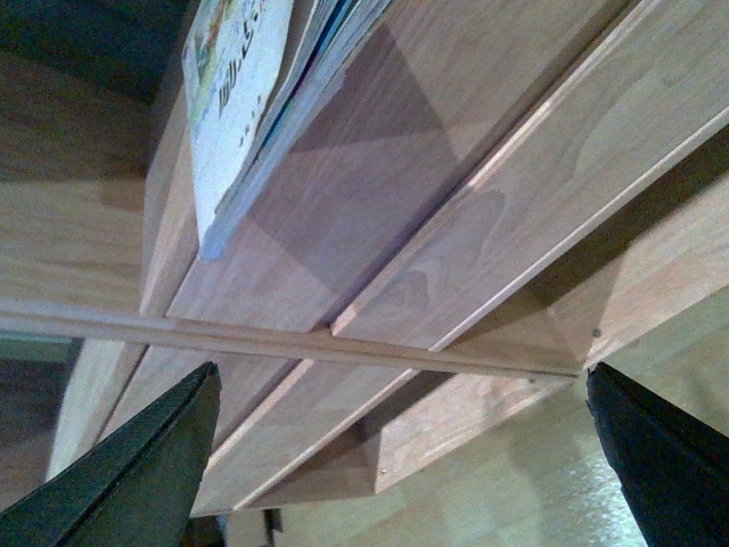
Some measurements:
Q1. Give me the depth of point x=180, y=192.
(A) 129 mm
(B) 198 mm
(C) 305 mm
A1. (C) 305 mm

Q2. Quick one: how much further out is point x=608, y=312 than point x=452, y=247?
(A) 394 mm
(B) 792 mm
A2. (A) 394 mm

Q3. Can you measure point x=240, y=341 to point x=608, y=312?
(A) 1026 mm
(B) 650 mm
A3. (B) 650 mm

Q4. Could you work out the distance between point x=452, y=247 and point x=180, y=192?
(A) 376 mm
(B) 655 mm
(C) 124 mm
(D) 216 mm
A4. (D) 216 mm

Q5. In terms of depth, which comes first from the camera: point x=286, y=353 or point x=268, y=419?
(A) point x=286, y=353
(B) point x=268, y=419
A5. (A) point x=286, y=353

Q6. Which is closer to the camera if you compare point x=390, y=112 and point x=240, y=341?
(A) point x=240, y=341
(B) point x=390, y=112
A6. (B) point x=390, y=112

